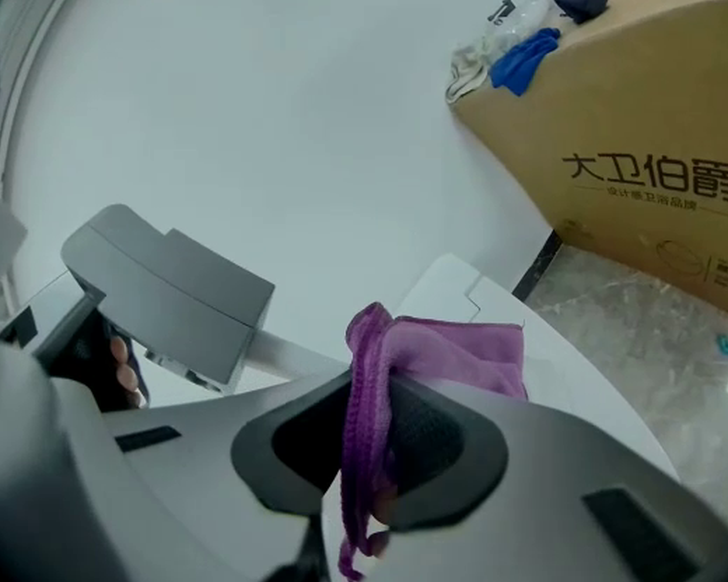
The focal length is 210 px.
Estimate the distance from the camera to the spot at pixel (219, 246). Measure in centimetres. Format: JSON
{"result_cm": 48.4}
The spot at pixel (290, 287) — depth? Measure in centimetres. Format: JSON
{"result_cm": 55.5}
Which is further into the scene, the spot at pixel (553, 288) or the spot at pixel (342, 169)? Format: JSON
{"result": "spot at pixel (553, 288)"}
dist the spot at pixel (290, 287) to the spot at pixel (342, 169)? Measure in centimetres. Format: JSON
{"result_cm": 32.7}
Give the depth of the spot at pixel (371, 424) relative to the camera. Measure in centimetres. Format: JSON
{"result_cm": 9.0}
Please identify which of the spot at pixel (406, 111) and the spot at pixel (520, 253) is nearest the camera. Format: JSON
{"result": "spot at pixel (406, 111)"}
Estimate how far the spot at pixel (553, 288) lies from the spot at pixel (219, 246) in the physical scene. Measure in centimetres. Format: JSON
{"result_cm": 105.5}
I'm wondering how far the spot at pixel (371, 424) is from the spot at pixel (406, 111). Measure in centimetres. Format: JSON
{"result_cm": 59.4}
